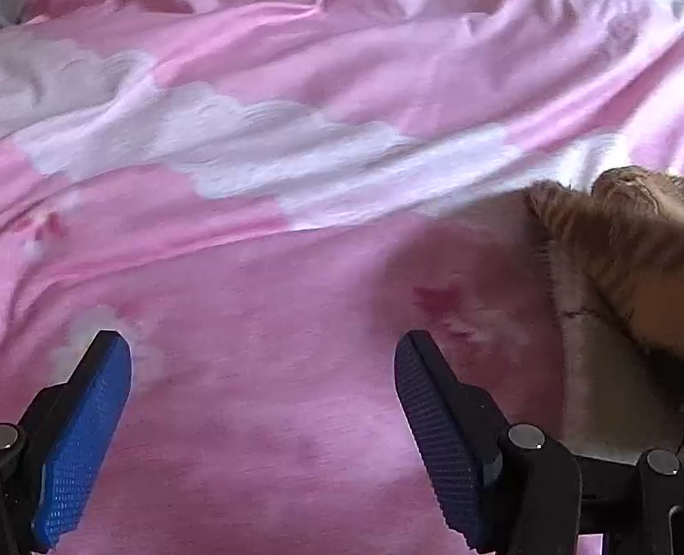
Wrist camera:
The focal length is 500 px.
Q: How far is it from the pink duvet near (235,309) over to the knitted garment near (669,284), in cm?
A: 20.2 centimetres
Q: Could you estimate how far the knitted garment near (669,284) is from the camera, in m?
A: 0.190 metres
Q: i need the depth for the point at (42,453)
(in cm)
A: 6.9 centimetres
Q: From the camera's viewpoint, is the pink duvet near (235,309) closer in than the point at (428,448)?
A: no
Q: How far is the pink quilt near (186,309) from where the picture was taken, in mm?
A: 228 millimetres
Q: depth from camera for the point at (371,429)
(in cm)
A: 20.0 centimetres
